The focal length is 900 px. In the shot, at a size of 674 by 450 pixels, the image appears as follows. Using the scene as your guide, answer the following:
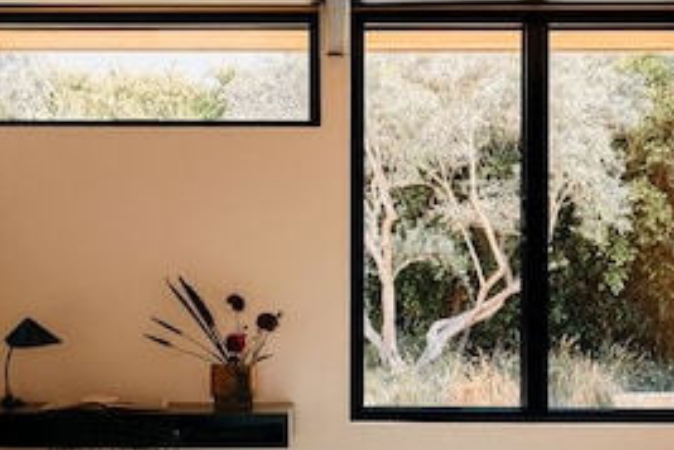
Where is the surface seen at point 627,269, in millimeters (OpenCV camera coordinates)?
(1456, 224, 4480)

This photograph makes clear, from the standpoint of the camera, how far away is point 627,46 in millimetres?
4604

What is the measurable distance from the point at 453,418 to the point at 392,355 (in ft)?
1.42

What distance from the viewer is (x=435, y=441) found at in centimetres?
435

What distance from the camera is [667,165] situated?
453 cm

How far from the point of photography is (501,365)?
4467mm

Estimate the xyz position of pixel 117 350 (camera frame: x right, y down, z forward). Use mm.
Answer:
(-1087, 625, 4492)

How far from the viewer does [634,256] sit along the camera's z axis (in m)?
4.49

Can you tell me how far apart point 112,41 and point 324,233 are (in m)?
1.49

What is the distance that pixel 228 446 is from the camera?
4017 mm

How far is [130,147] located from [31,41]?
0.81 metres

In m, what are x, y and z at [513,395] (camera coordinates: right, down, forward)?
(0.88, 0.85, 4.45)

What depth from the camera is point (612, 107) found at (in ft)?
15.0

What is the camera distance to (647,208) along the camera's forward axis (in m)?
4.52

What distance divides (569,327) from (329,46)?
5.95 ft

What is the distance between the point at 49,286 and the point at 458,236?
2.06 m

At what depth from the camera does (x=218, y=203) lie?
4.53m

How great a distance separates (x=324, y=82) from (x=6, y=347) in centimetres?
206
